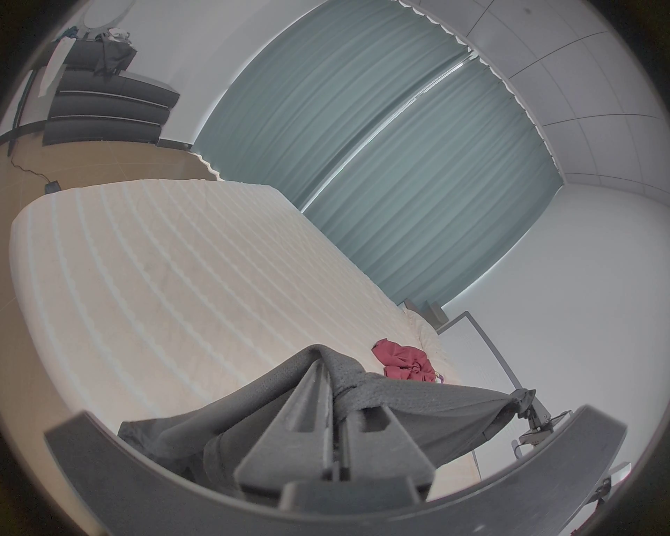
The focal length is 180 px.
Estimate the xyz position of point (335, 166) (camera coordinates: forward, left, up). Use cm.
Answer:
(147.7, -1.2, 89.1)

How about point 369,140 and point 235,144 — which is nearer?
point 369,140

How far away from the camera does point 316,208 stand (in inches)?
64.75

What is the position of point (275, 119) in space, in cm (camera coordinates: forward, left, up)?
(136.5, 55.9, 139.4)

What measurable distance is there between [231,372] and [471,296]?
80.90 inches

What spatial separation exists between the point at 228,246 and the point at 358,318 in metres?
0.644

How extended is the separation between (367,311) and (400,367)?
1.194ft

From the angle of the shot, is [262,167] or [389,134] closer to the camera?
[389,134]

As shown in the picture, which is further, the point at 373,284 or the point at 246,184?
the point at 373,284

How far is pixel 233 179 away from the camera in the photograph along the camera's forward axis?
5.375 feet

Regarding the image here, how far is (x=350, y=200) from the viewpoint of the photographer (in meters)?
1.576

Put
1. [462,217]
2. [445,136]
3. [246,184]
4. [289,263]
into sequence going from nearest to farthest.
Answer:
1. [289,263]
2. [246,184]
3. [445,136]
4. [462,217]

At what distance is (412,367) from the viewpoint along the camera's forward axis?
0.732 metres

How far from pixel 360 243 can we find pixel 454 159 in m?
1.185

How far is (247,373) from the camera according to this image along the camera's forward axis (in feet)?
1.047

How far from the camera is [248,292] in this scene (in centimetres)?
47.7

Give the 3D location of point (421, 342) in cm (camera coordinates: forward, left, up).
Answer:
(119.2, -63.6, -54.5)

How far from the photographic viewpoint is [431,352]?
1077 millimetres

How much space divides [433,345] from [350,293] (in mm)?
797

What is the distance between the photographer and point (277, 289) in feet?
1.899

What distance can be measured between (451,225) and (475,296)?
75.3 centimetres

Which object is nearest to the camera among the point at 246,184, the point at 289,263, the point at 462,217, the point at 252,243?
the point at 252,243

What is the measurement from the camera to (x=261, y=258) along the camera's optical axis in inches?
24.66
